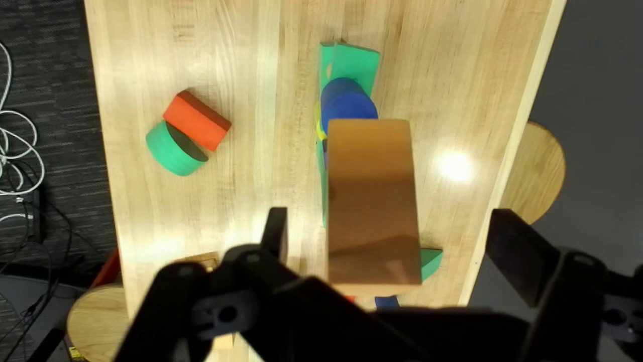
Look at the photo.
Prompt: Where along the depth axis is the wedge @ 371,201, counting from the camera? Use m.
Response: 0.157 m

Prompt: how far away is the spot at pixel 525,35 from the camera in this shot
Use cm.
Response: 49.0 cm

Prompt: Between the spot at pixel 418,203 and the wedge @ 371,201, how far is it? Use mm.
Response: 452 mm

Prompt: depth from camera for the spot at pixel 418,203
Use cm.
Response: 58.8 cm

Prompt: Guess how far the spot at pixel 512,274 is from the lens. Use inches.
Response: 5.6 in

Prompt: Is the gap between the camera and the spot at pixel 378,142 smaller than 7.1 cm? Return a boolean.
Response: false

